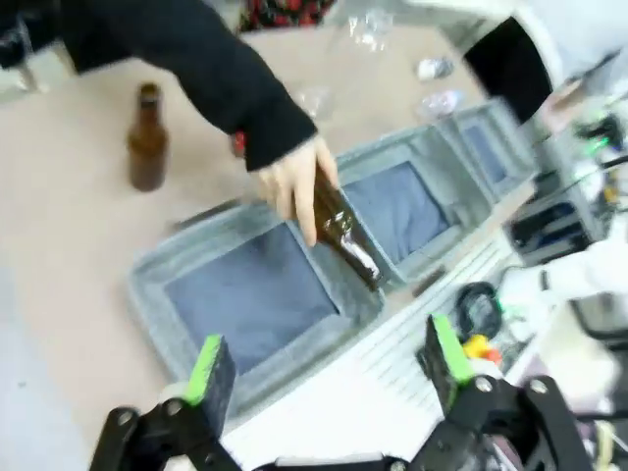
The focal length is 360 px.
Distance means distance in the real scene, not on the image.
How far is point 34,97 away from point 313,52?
0.551 meters

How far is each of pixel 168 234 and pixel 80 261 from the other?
12.9cm

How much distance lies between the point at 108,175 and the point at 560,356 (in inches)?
47.16

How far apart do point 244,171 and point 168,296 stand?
22.5cm

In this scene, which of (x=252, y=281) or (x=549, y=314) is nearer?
(x=252, y=281)

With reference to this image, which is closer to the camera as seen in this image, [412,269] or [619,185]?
[412,269]

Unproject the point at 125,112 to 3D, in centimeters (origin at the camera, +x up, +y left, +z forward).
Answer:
(20.1, 29.6, 47.7)

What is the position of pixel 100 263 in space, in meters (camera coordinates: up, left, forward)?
(-0.030, 0.280, 0.408)

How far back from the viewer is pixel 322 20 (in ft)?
3.724

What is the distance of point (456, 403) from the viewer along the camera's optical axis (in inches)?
3.35

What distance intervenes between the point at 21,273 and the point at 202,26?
1.248 ft

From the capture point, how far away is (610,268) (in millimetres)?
574

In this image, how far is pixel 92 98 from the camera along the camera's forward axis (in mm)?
458

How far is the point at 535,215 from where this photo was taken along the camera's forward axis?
1.904 m

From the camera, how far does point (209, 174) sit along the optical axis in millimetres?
510

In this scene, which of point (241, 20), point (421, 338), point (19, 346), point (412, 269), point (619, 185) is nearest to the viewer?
point (19, 346)

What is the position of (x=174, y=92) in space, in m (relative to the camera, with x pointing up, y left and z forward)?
(0.245, 0.232, 0.523)

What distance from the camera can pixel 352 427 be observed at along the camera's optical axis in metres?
0.625

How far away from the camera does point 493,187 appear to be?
2.191ft

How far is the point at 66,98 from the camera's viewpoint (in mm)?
438

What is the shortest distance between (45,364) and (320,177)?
0.414 m

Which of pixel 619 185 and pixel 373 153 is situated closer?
pixel 373 153

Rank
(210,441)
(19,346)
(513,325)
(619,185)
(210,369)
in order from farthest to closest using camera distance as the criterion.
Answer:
(619,185)
(513,325)
(19,346)
(210,369)
(210,441)
